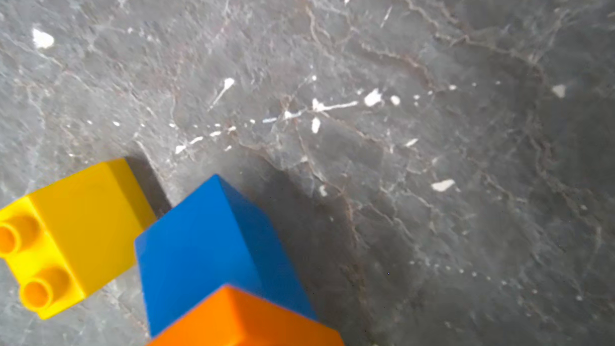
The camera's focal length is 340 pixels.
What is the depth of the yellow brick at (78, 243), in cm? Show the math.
Physical size ~ 3.1 cm
Edge pixels: (48, 186), (101, 286)
Size in pixels = sqrt((101 - 48)**2 + (286 - 186)**2) = 113 px
Depth = focal length * physical size / size in pixels = 340 * 3.1 / 113 = 9.3 cm
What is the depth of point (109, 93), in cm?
11.7
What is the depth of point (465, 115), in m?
0.112
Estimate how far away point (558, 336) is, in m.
0.121
